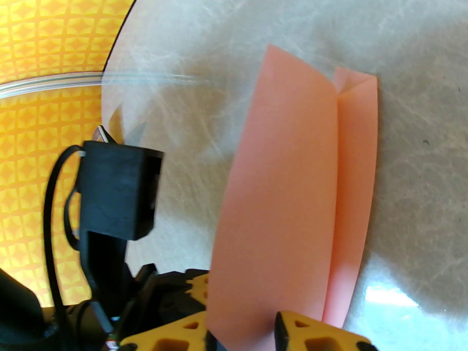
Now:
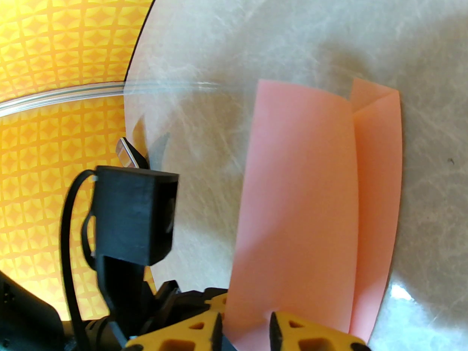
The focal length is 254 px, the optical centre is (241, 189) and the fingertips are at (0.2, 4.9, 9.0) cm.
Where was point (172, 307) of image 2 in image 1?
[154, 288]
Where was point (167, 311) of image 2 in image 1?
[148, 292]
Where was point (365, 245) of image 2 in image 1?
[343, 223]
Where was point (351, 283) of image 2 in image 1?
[327, 262]
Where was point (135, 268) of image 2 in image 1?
[117, 246]
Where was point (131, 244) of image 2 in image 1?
[116, 218]
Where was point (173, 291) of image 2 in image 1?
[152, 273]
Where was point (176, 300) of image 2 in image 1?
[157, 281]
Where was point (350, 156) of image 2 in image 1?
[330, 136]
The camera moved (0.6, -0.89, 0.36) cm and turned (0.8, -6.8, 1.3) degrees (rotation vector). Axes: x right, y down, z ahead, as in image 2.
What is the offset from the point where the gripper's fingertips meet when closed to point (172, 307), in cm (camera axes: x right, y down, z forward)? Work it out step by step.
Same point in image 1: (154, 288)
Lens distortion: too large to triangulate
Depth ~ 12.7 cm
Right of the camera ~ -3.9 cm
Down from the camera ~ 6.7 cm
From the fingertips = (right, down, depth) - fingertips = (-3.9, 6.7, 12.7) - (0.2, 4.9, 9.0) = (-4.1, 1.8, 3.7) cm
Between the fingers? no
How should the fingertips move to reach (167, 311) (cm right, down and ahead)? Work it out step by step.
Same point in image 1: (148, 292)
Lens distortion: too large to triangulate
Depth ~ 12.3 cm
Right of the camera ~ -4.1 cm
Down from the camera ~ 6.8 cm
From the fingertips = (right, down, depth) - fingertips = (-4.1, 6.8, 12.3) - (0.2, 4.9, 9.0) = (-4.3, 1.9, 3.3) cm
Between the fingers? no
